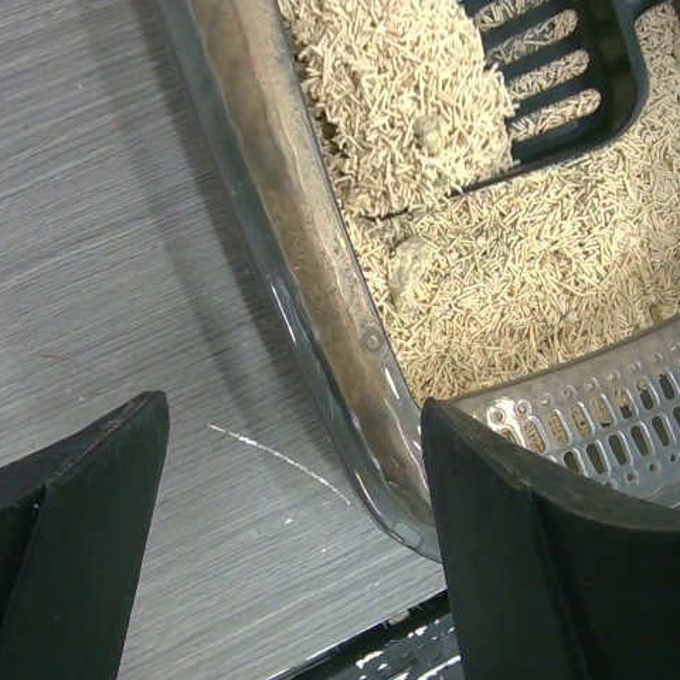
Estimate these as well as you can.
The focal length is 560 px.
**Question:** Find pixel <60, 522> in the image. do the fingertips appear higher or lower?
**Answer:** Higher.

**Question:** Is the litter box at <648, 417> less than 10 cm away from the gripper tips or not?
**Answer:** No.

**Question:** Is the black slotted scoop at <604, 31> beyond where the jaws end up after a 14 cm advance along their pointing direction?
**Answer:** Yes.

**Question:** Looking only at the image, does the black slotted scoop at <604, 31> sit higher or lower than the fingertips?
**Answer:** Higher.

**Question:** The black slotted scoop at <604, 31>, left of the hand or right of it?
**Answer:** Right.

